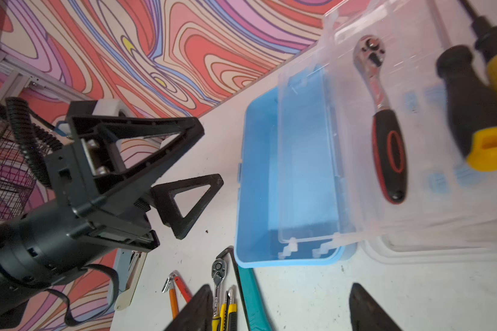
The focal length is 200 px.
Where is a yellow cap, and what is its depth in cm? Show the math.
Location: (492, 154)
Edge pixels: (484, 128), (494, 170)
Size in pixels = √((494 − 484)² + (170 − 128)²) = 43 px
Physical size ≈ 2.3 cm
Distance = focal length × physical size ÷ size in pixels = 200 × 2.3 ÷ 43 = 10.7 cm
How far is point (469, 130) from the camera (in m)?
0.119
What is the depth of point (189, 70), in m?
0.555
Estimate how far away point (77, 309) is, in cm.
57.7
